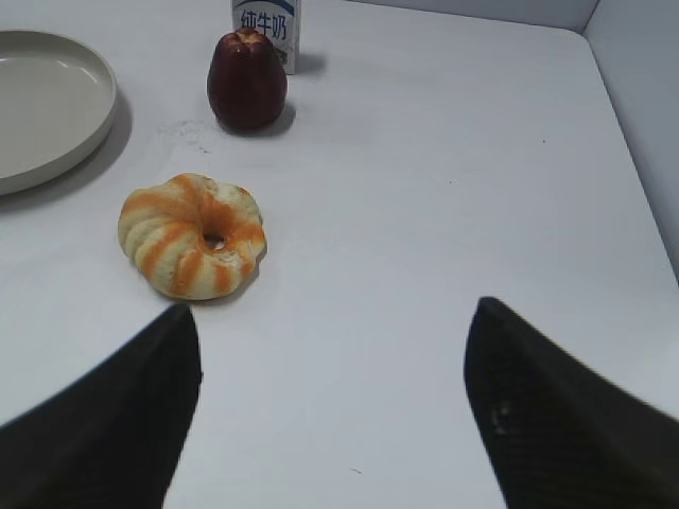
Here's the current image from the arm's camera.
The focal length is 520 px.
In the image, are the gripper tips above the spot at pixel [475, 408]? Yes
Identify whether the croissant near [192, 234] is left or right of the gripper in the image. Left
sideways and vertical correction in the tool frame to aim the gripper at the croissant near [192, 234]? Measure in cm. 9.9 centimeters left, 8.2 centimeters down
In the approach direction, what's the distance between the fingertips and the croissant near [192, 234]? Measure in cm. 24.5 centimeters
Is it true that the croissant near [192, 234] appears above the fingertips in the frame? Yes
